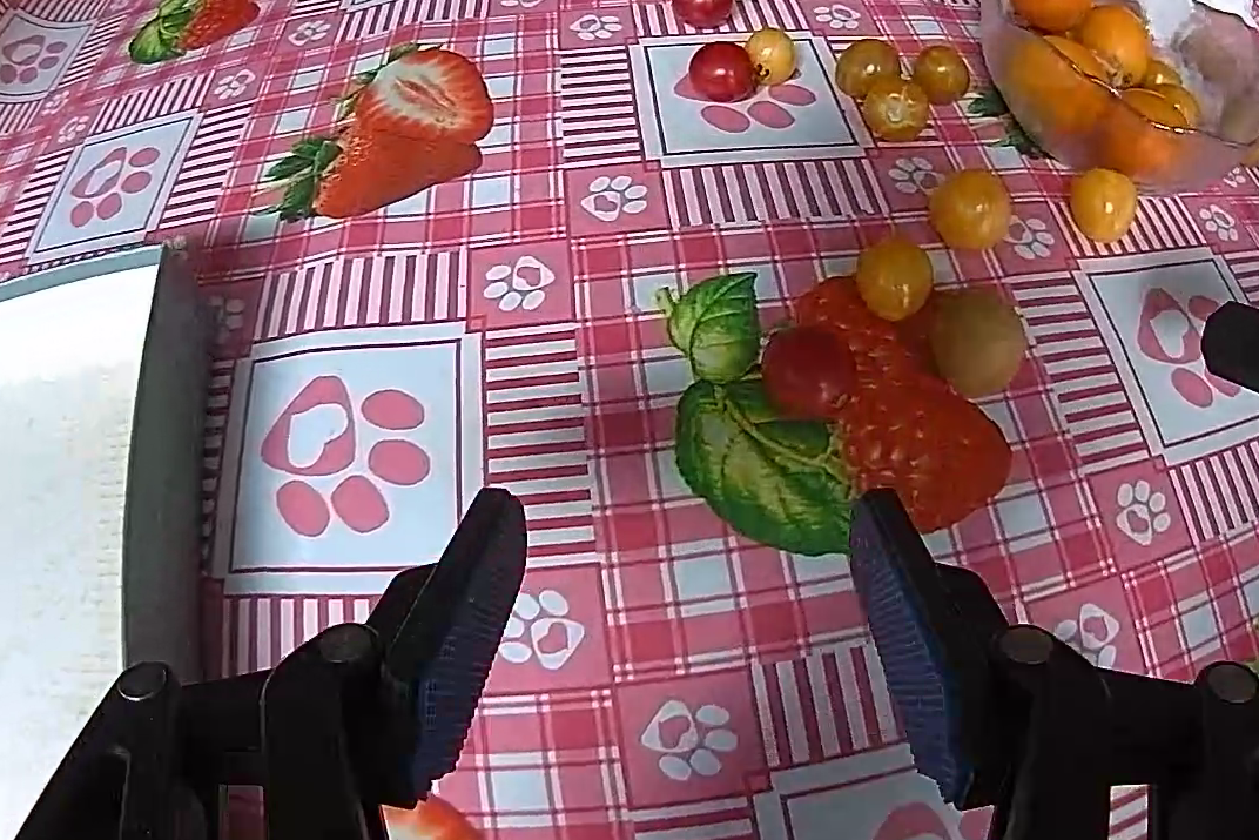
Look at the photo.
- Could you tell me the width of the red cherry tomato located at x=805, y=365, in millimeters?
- Somewhere near 22 mm.
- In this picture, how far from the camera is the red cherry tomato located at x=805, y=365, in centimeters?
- The depth is 16.7 cm.
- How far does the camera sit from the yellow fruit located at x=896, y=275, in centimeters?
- Close to 18.4 cm.
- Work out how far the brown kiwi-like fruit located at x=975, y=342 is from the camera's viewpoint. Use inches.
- I'd say 6.6 in.
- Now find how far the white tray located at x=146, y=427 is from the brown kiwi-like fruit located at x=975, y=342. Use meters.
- Around 0.201 m.
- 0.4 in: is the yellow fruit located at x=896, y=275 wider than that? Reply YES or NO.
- YES
